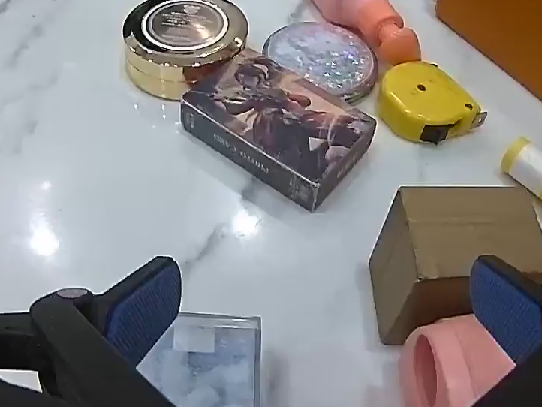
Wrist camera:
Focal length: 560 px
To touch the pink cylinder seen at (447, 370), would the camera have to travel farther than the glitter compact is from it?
no

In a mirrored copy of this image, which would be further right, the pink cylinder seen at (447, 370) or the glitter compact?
the glitter compact

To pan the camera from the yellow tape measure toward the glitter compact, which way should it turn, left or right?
left

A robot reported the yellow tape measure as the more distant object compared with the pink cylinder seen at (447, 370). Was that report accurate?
yes

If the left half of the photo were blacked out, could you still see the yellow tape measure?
yes

